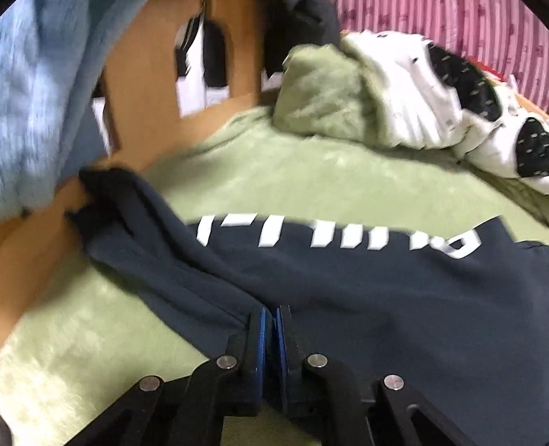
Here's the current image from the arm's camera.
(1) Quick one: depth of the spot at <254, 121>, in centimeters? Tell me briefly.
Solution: The camera sees the spot at <254, 121> at a depth of 43.7 centimeters.
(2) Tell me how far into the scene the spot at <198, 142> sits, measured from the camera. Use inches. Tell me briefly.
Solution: Seen from the camera, the spot at <198, 142> lies at a depth of 13.9 inches.
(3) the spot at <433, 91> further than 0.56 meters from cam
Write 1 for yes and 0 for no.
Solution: 0
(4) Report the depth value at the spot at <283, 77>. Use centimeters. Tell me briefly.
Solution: The spot at <283, 77> appears at a camera distance of 36.6 centimeters.
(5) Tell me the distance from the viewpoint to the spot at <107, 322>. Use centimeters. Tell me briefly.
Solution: The distance between the lens and the spot at <107, 322> is 13.5 centimeters.
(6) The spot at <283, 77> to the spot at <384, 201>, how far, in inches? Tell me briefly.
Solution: From the spot at <283, 77> to the spot at <384, 201> it is 10.4 inches.
